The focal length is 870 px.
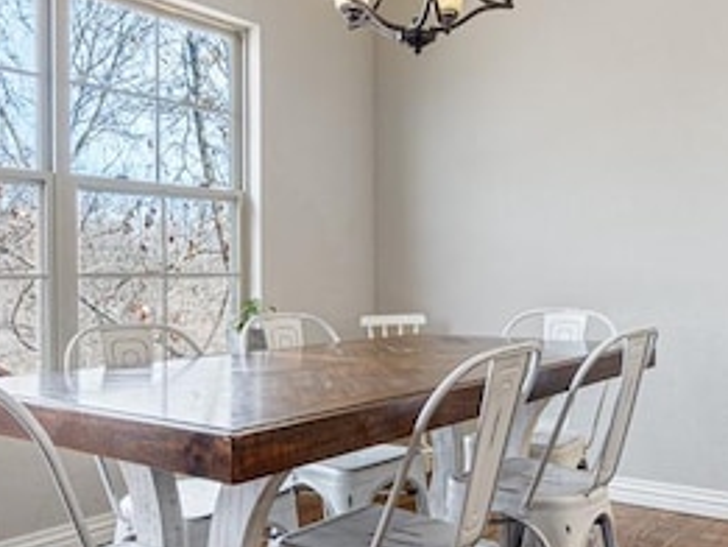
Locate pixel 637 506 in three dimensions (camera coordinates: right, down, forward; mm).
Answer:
(1169, 992, 3622)

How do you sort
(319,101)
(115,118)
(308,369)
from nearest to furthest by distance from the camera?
(308,369)
(115,118)
(319,101)

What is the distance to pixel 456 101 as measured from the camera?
4263 mm

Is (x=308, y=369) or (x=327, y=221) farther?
(x=327, y=221)

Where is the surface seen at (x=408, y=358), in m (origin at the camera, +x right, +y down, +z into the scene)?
(0.13, 0.24, 2.43)

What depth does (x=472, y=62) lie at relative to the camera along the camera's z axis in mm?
4181

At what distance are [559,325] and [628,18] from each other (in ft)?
4.59

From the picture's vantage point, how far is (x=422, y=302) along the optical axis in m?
4.42

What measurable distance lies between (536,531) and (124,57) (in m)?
2.43

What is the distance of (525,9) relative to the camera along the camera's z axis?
3990 mm

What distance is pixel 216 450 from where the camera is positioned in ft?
4.39

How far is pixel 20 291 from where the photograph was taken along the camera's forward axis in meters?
3.13

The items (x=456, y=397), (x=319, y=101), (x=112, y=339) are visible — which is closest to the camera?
(x=456, y=397)

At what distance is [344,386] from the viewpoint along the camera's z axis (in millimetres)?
1866

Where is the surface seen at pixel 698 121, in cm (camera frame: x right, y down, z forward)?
(139, -63, 352)

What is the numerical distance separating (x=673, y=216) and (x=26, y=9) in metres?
2.63

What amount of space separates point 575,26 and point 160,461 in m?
3.08

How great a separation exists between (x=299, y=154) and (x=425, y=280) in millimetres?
894

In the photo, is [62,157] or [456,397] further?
[62,157]

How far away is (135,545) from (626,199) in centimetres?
265

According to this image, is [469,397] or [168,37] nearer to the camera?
[469,397]

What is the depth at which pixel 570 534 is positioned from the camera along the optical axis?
7.09ft

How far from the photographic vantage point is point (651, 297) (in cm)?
364
